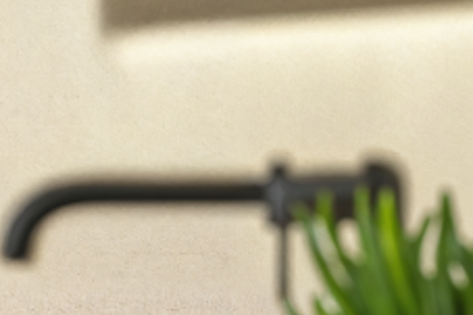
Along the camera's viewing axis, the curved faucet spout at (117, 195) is 144 centimeters out.
